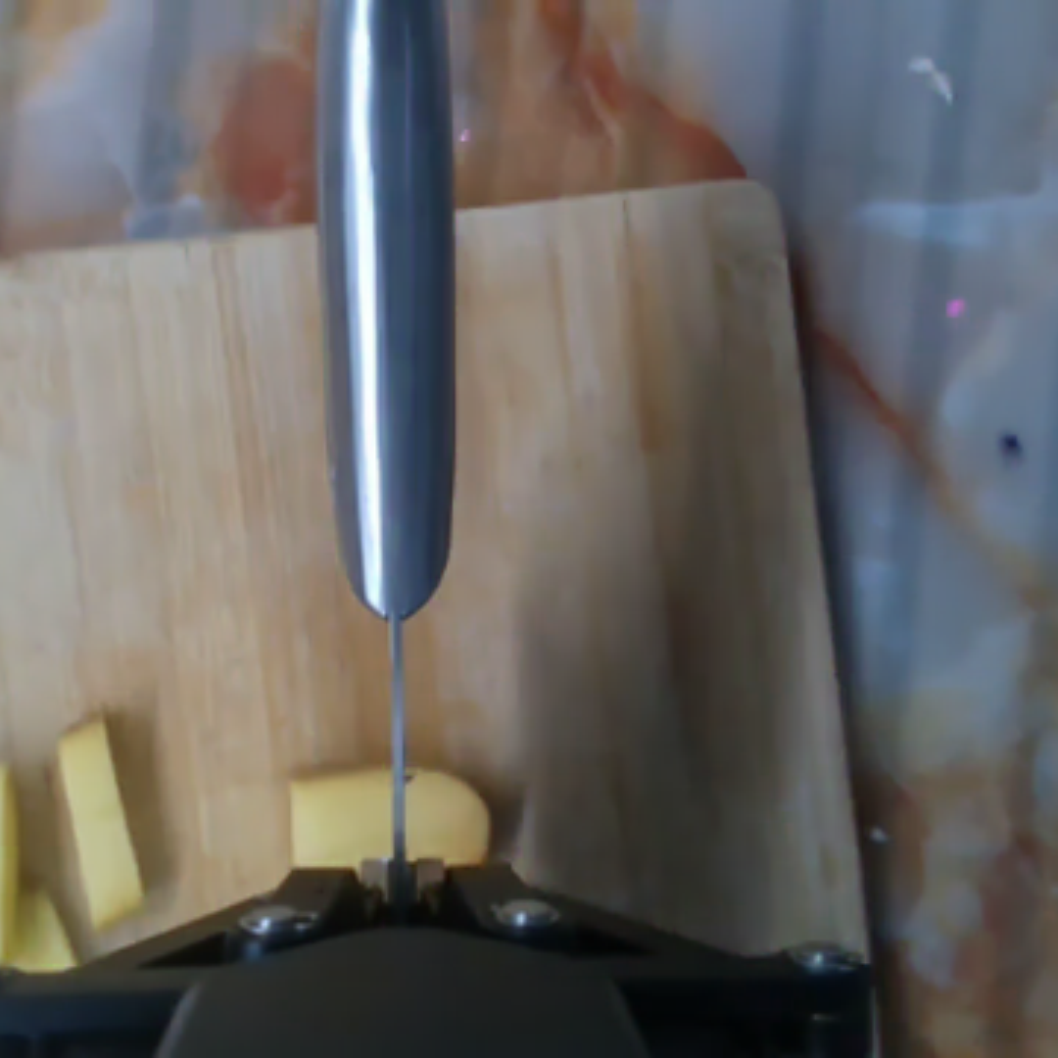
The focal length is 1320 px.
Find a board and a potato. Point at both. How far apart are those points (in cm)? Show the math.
Board: pixel (69, 398), depth ≈ 31.1 cm
Potato: pixel (86, 774), depth ≈ 30.6 cm
Offset in the image plane ≈ 8.7 cm
Depth offset = 31.1 − 30.6 = 0.5 cm
Straight-line distance = √(offset in the image plane² + depth offset²) = √(8.7² + 0.5²) = 8.7 cm
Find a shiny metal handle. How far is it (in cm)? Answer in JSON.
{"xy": [389, 207], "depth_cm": 15.1}
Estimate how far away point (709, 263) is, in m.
0.321
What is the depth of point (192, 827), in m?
0.311
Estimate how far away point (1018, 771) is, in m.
0.343
